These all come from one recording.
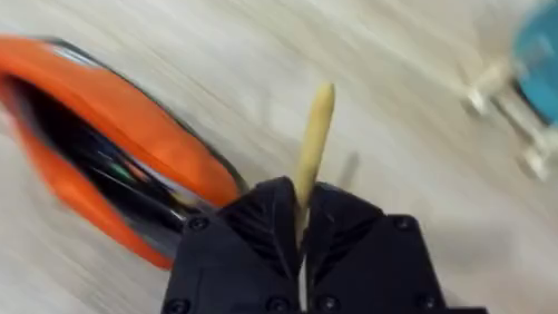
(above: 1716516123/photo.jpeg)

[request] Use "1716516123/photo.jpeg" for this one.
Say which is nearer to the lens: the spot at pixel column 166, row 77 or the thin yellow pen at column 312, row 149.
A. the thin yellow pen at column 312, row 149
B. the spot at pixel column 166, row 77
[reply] A
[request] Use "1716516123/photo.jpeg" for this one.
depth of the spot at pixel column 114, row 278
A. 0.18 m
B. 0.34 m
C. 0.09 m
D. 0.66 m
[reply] B
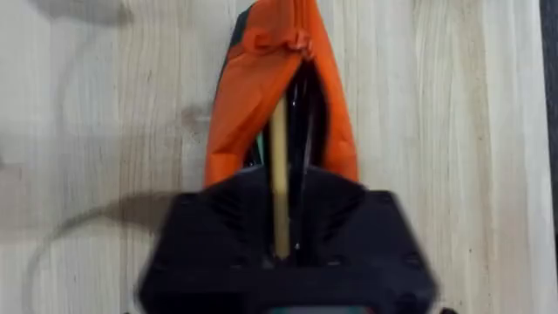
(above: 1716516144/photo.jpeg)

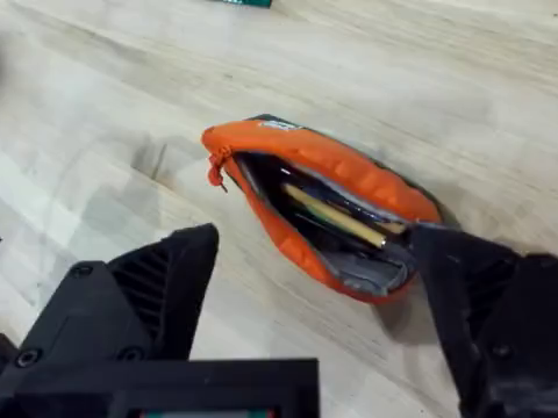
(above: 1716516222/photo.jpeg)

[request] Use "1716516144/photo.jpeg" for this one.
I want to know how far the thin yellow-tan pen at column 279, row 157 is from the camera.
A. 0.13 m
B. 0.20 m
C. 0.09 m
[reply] B
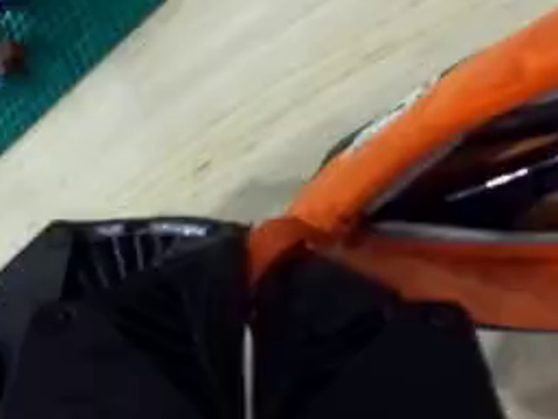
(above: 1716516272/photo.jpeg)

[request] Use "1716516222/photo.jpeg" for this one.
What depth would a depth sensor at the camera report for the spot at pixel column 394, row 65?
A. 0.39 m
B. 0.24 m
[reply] A
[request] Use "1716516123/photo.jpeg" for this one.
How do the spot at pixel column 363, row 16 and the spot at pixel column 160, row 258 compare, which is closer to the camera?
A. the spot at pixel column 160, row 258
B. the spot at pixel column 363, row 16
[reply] A
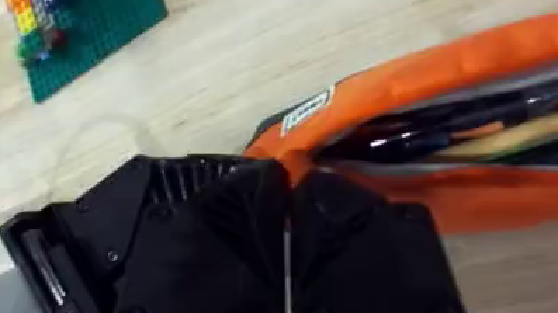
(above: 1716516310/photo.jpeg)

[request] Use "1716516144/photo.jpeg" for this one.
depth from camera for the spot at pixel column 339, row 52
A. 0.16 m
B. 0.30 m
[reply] B
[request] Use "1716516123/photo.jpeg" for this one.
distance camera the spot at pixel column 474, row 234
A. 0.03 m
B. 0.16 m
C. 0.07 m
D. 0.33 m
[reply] D
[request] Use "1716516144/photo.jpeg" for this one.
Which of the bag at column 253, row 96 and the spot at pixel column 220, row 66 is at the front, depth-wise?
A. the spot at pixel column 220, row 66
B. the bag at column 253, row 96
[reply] B
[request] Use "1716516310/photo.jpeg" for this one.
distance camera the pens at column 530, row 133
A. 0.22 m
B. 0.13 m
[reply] A
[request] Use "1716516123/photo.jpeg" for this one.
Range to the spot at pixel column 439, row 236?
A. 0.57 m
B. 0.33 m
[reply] B
